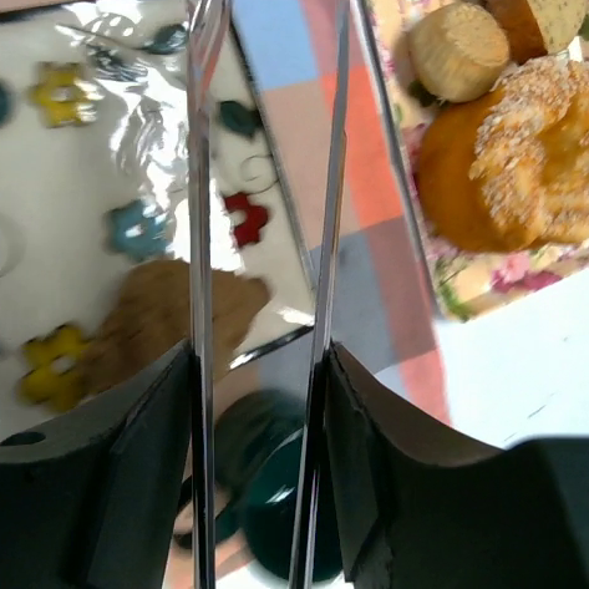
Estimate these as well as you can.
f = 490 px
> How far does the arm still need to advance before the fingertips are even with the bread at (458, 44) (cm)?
23.5 centimeters
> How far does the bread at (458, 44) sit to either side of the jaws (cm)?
Right 11.7 centimeters
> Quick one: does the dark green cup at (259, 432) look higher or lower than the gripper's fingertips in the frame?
Lower
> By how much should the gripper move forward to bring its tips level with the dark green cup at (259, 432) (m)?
0.028 meters
